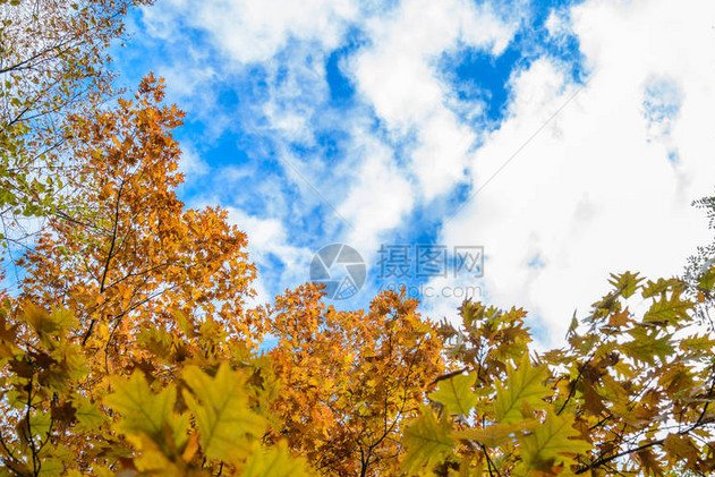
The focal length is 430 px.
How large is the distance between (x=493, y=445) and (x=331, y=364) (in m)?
6.56

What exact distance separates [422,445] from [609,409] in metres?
1.16

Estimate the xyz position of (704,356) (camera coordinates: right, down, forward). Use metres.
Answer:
(1.62, 0.55, 1.80)

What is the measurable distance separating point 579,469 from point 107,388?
3097 mm

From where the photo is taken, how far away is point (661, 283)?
75.3 inches

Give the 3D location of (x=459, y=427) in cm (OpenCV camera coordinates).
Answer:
(35, 64, 136)

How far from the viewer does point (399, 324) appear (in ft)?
17.6

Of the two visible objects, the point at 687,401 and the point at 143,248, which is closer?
the point at 687,401

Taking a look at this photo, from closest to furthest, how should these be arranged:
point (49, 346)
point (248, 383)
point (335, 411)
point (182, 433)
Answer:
point (182, 433) → point (49, 346) → point (248, 383) → point (335, 411)

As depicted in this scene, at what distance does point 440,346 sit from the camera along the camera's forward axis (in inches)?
193

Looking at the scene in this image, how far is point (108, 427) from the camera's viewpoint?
7.70 feet

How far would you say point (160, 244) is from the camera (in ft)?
20.4

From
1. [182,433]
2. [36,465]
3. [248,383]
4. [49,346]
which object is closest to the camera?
[182,433]

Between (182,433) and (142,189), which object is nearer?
(182,433)

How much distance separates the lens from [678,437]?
1605mm

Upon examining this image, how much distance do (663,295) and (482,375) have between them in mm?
1021

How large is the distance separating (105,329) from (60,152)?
3.94 meters

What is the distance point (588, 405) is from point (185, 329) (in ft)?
6.27

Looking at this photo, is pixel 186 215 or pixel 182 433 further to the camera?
pixel 186 215

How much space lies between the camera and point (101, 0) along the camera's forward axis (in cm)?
696

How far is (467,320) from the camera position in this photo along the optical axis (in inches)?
99.3

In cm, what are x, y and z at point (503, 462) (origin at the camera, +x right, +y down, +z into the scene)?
(46, 70, 124)

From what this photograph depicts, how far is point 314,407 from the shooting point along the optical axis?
5.35 m
